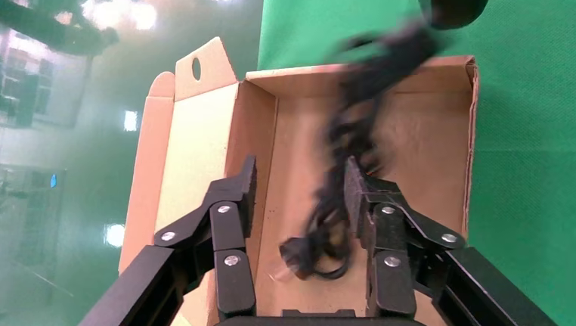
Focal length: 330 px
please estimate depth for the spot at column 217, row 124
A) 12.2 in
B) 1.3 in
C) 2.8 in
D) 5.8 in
A)
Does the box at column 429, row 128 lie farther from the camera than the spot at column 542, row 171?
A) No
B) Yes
B)
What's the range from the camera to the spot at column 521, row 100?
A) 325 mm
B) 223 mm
B)
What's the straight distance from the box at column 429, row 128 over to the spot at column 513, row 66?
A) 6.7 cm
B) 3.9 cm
A)
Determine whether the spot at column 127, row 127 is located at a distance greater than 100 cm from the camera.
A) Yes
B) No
B)
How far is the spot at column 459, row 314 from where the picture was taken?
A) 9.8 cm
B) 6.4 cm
A)
